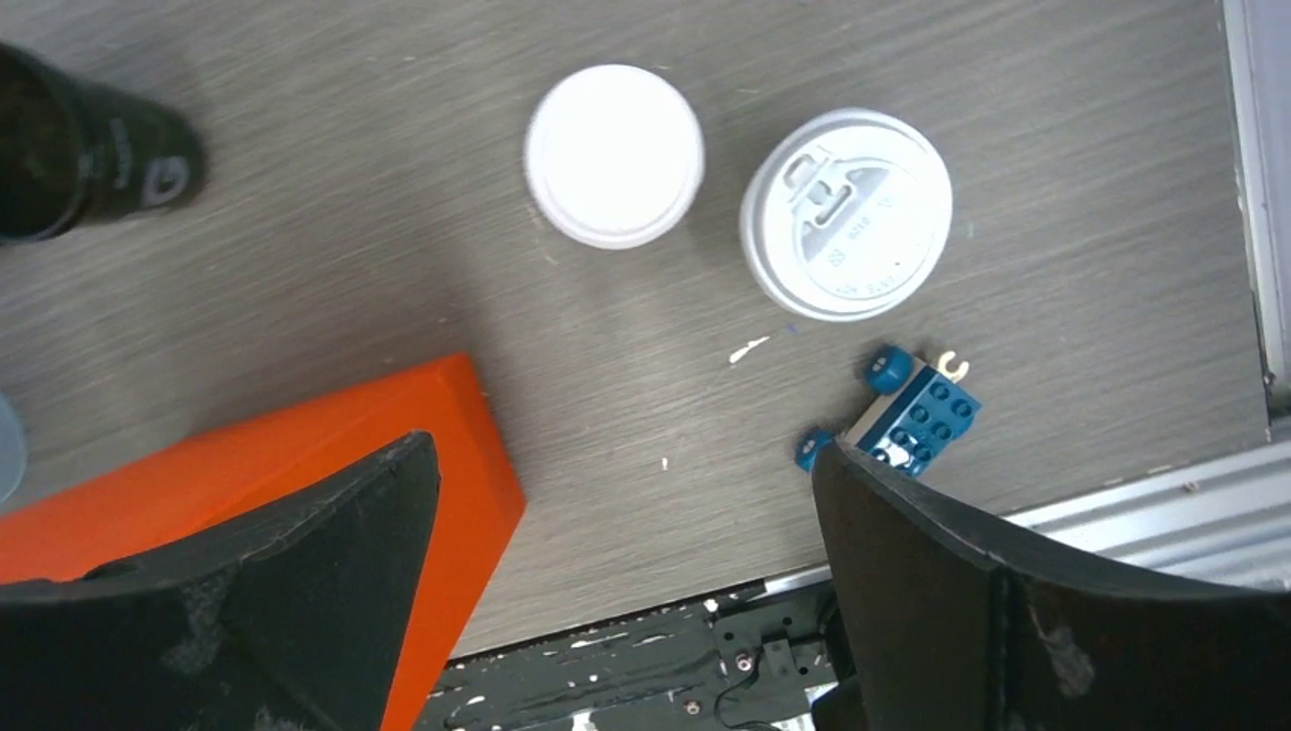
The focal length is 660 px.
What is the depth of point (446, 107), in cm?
37.7
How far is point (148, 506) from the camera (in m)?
0.248
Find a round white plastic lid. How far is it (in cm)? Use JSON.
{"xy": [615, 137], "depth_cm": 34.6}
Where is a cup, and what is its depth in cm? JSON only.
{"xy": [101, 153], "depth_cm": 30.4}
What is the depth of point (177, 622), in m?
0.065
